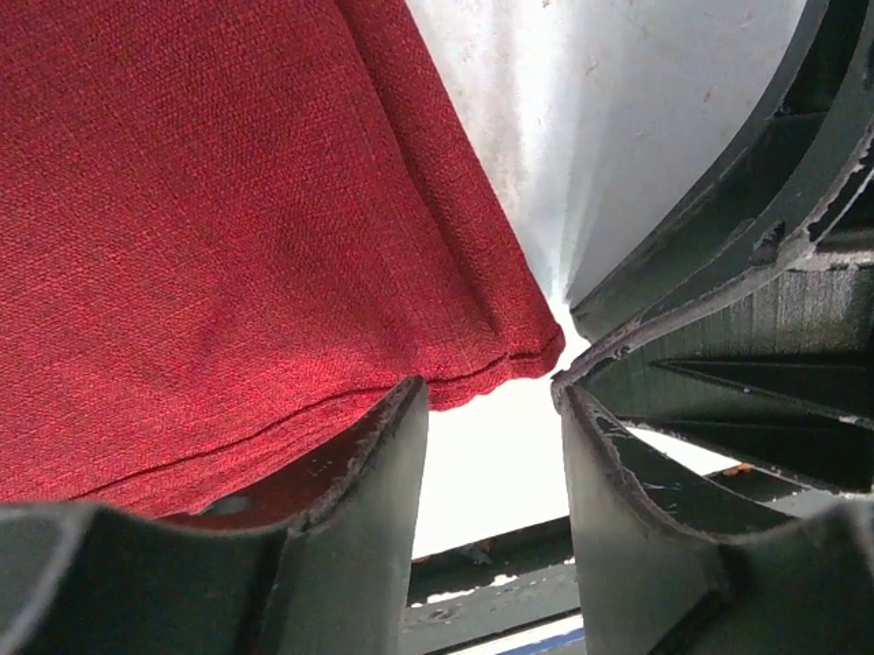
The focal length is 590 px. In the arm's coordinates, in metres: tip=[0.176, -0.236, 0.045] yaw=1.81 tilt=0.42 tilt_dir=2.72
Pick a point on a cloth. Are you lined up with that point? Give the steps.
Cloth: pixel (217, 249)
Spot straight below the gripper: (465, 343)
Error right in the picture ≈ -0.061 m
Error up in the picture ≈ 0.034 m
Picture right, in the arm's axes = (cos(yaw), sin(yaw)) = (cos(1.81), sin(1.81)) = (-0.237, 0.972)
Picture up, in the arm's axes = (-sin(yaw), cos(yaw)) = (-0.972, -0.237)
Move = error right · picture right + error up · picture up = -0.061 · (-0.237, 0.972) + 0.034 · (-0.972, -0.237) = (-0.019, -0.067) m
Target = tip + move = (0.176, -0.236) + (-0.019, -0.067) = (0.157, -0.303) m
Distance to move = √((-0.019)² + (-0.067)²) = 0.070 m
Lined up (within 0.02 m)? 0.070 ≥ 0.02, so no
